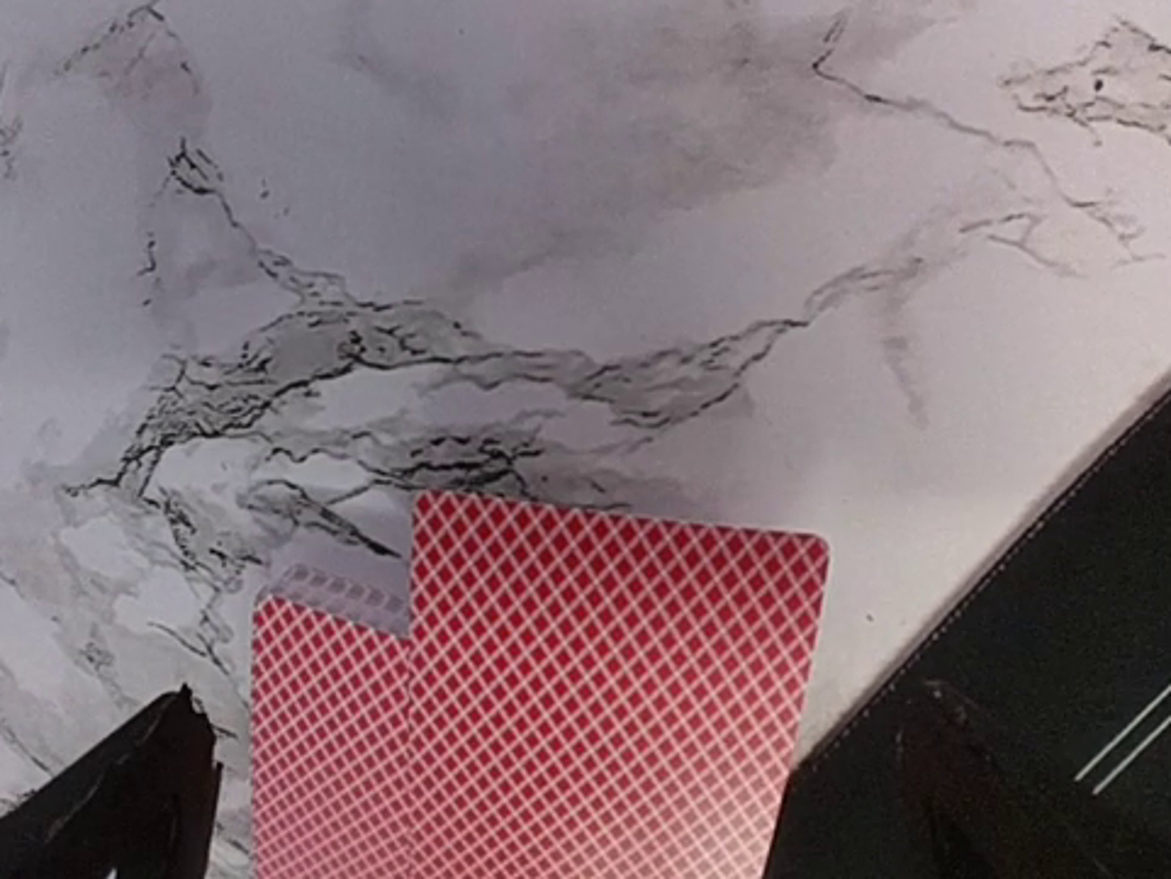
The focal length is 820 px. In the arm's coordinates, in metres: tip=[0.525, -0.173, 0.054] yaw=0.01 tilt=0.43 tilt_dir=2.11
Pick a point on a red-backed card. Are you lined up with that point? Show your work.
Red-backed card: at (614, 663)
Where the gripper would land: (594, 657)
Offset right in the picture: about 0.003 m
Offset up in the picture: about -0.001 m
Picture right, in the arm's axes = (cos(yaw), sin(yaw)) = (cos(0.01), sin(0.01)) = (1.000, 0.010)
Picture up, in the arm's axes = (-sin(yaw), cos(yaw)) = (-0.010, 1.000)
Move = offset right * picture right + offset up * picture up = 0.003 * (1.000, 0.010) + (-0.001) * (-0.010, 1.000) = (0.003, -0.001) m
Goal = tip + move = (0.525, -0.173) + (0.003, -0.001) = (0.528, -0.174) m
Distance to move = sqrt(0.003^2 + (-0.001)^2) = 0.003 m
Lined up (within 0.02 m)? 0.003 < 0.02, so yes
